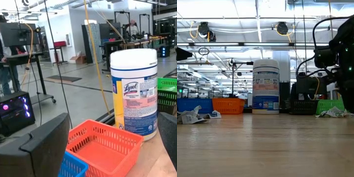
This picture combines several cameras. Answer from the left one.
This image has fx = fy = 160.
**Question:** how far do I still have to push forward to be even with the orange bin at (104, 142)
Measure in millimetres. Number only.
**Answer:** 216

